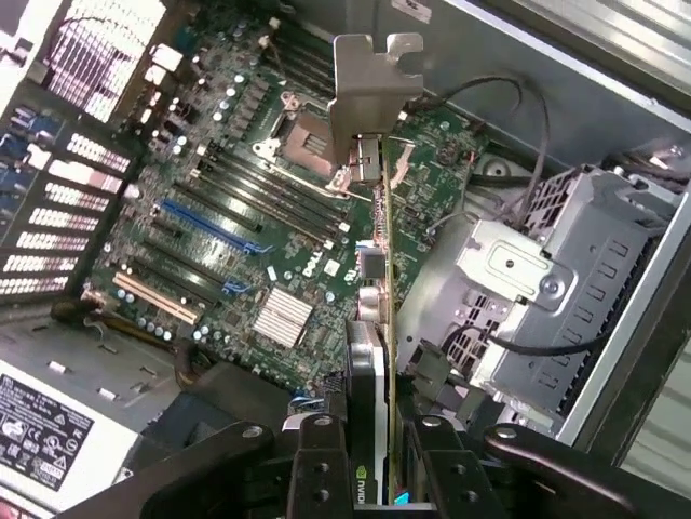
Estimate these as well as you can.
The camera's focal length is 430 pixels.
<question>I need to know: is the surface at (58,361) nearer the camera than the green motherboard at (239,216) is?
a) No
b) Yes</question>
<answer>b)</answer>
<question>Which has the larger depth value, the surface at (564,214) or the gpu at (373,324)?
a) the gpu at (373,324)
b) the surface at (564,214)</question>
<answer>b)</answer>
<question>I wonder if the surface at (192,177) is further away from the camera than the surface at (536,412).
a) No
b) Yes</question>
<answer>b)</answer>
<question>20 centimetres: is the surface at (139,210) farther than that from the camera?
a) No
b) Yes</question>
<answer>b)</answer>
